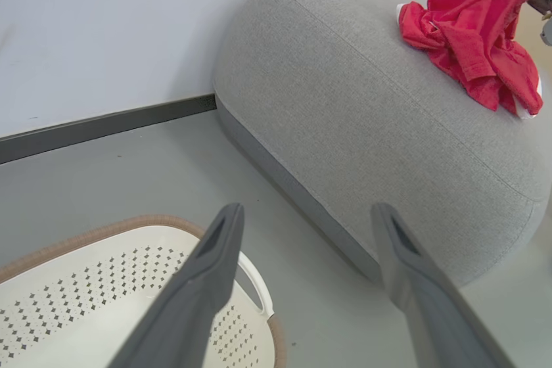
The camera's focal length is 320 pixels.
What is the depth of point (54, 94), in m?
0.428
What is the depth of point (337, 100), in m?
0.442
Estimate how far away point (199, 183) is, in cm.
55.7
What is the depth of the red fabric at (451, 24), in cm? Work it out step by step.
Physical span ≈ 14.9 cm
Endpoints: (399, 23), (515, 26)
Apparent span = sqrt((515 - 399)^2 + (26 - 23)^2) = 116 px
Distance = focal length * physical span / apparent span = 320 * 14.9 / 116 = 41.1 cm
